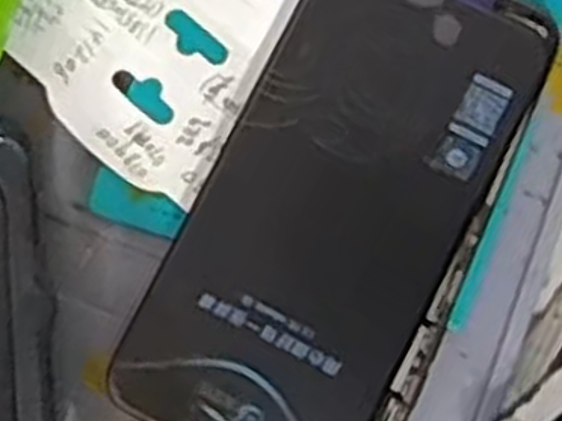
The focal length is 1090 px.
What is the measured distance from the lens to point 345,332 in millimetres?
290

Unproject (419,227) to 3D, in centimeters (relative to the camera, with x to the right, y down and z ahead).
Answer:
(3.7, 0.4, 29.1)

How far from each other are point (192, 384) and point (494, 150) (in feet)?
0.333

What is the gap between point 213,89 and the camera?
0.309 metres

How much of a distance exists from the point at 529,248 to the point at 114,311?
0.118 metres

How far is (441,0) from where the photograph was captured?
29.6cm

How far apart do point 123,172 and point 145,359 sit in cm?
5.5

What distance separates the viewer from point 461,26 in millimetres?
295

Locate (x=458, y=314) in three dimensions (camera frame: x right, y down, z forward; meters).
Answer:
(0.047, 0.028, 0.295)

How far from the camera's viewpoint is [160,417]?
0.946ft

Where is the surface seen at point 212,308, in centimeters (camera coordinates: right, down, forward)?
(-1.8, 2.6, 29.0)

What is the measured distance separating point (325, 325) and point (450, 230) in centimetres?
4.2

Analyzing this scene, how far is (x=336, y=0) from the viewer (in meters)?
0.295

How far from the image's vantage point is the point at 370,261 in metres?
0.292

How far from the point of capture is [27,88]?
12.36 inches

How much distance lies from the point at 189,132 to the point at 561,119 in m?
0.104

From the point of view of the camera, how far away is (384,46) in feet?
0.968

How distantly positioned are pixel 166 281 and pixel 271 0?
0.087 meters
